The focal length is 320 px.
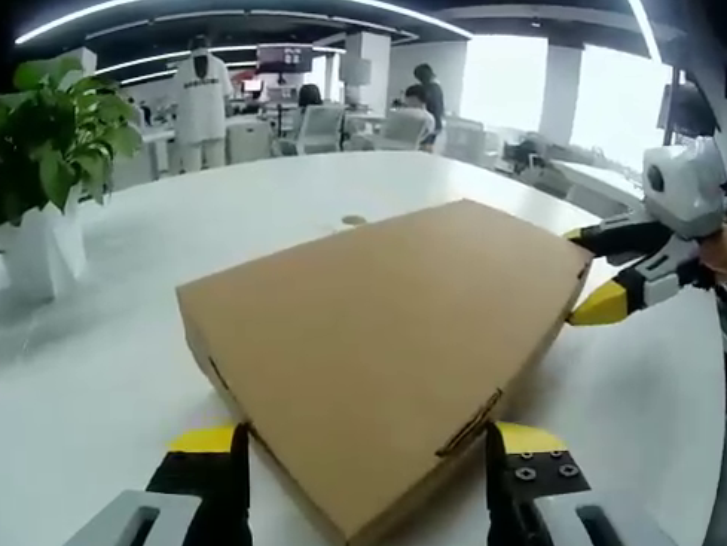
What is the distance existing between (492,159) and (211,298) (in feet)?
12.643

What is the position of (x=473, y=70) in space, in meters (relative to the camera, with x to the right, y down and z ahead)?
(1.988, -3.708, 4.631)

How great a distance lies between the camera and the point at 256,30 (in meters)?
4.622

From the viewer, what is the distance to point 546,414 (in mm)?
196

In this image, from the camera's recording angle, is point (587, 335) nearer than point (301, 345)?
No

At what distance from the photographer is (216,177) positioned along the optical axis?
2.368ft

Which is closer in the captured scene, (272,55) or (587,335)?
(587,335)

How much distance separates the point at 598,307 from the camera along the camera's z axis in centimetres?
17.5

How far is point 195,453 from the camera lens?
79 mm

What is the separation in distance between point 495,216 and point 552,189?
173.78 inches

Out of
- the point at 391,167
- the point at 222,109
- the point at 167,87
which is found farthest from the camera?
the point at 167,87

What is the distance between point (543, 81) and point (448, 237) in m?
5.401

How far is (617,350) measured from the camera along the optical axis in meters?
0.256

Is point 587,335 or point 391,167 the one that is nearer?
point 587,335

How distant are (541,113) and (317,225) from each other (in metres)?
5.131

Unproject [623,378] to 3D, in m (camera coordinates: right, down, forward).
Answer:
(0.261, 0.100, 0.221)

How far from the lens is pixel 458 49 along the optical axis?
470.5 cm

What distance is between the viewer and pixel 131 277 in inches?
12.62

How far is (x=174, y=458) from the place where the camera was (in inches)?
2.88

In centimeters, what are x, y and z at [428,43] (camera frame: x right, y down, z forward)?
(134.0, -474.5, 514.8)

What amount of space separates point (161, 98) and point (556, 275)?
7.008m

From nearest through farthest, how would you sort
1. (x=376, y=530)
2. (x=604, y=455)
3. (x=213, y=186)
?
(x=376, y=530) < (x=604, y=455) < (x=213, y=186)

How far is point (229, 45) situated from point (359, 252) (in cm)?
697.8
